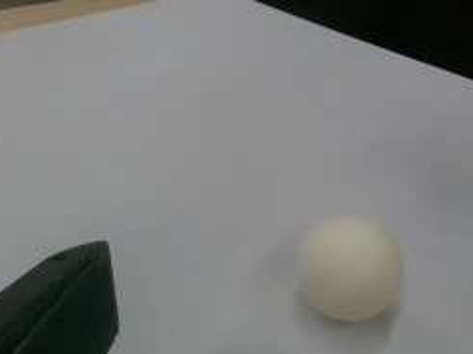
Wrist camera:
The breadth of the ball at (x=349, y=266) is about 4 cm.
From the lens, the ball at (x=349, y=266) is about 14 cm away.
